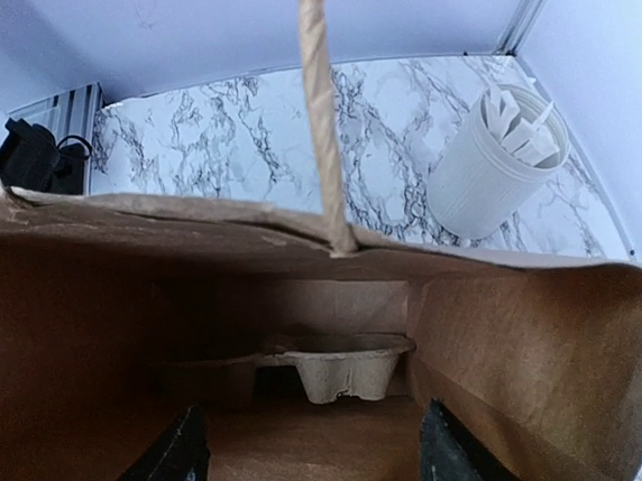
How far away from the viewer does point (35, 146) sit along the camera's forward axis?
293 mm

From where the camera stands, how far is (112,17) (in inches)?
15.96

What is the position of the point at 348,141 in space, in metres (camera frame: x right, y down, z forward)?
(0.035, -0.124, 0.476)

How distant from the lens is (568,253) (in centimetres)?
44.3

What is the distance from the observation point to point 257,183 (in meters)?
0.443

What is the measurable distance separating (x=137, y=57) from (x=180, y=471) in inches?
22.36

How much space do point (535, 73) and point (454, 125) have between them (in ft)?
0.887

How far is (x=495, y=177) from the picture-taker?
32.9 centimetres

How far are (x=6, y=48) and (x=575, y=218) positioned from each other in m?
0.842

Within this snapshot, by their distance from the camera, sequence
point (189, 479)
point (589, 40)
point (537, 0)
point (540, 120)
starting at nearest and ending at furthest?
point (189, 479)
point (540, 120)
point (589, 40)
point (537, 0)

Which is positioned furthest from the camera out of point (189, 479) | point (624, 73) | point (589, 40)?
point (589, 40)

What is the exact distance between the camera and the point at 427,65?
1.813 feet

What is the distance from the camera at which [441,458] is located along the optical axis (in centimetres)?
8.2

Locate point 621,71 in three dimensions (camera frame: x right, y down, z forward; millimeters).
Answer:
(450, -247, 418)

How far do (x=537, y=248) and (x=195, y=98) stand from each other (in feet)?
1.622

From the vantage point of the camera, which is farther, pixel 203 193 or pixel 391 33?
pixel 391 33

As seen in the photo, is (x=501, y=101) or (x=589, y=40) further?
(x=589, y=40)

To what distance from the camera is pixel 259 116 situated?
0.483m

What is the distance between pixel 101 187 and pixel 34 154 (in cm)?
13.1

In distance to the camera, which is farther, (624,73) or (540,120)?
(624,73)

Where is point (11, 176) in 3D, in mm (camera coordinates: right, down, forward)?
(-284, -57, 274)

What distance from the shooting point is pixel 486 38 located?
61.1 cm

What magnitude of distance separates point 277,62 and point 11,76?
427 mm
